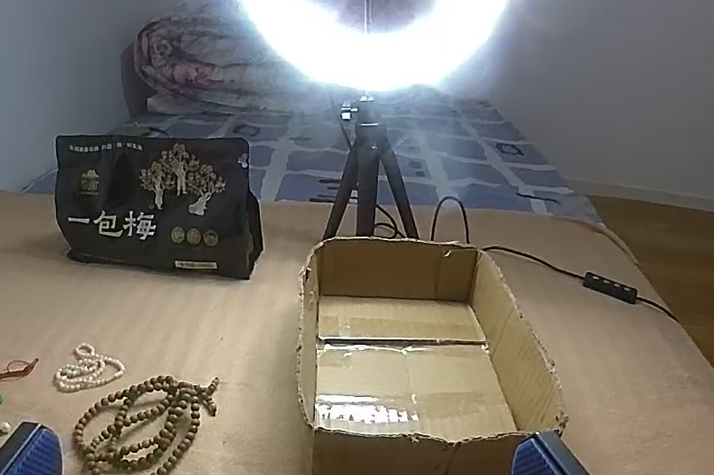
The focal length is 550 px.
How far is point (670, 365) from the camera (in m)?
0.44
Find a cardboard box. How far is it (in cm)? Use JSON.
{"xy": [422, 370], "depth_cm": 44.1}
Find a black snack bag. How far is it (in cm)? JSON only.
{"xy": [152, 202], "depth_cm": 58.2}
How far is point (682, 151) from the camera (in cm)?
164.2
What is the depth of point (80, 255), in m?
0.62
